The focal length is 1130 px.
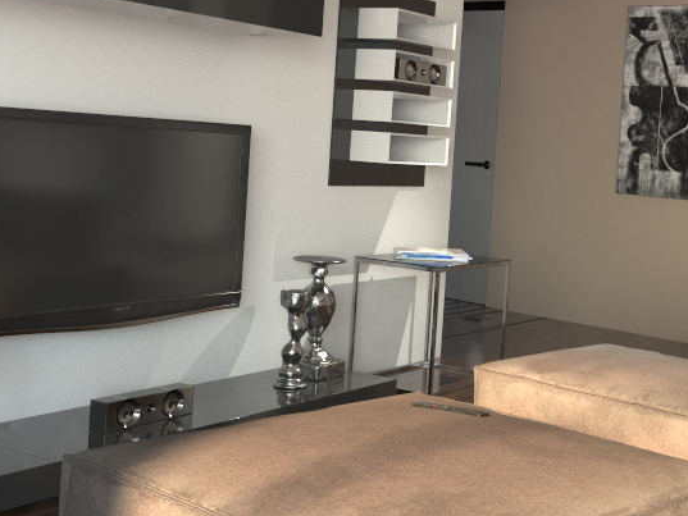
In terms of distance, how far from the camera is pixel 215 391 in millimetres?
4445

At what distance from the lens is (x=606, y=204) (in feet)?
22.7

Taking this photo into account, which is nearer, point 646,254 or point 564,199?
point 646,254

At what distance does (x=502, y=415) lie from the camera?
290 centimetres

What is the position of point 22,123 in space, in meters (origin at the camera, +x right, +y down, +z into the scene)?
(-0.95, -0.42, 3.69)

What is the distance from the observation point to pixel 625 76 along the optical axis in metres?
6.74

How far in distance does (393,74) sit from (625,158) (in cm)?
238

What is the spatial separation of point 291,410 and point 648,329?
10.4ft

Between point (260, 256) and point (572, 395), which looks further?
point (260, 256)

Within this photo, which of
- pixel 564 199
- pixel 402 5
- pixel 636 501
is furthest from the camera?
pixel 564 199

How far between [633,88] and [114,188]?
3773 mm

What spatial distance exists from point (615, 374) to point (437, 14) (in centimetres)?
261

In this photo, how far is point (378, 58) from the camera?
496 cm

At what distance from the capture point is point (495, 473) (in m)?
2.31

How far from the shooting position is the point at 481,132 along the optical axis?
7.75 metres

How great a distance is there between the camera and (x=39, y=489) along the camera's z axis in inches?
137

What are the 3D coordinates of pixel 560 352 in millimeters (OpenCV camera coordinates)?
(726, 327, 3807)

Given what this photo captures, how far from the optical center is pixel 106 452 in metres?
2.57

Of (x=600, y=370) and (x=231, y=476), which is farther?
(x=600, y=370)

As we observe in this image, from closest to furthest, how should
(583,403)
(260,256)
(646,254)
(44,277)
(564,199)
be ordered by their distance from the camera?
(583,403)
(44,277)
(260,256)
(646,254)
(564,199)

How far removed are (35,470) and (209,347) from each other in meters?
1.22

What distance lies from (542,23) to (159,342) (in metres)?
3.91

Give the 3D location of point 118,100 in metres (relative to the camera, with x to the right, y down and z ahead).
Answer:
(-0.76, -0.55, 4.12)
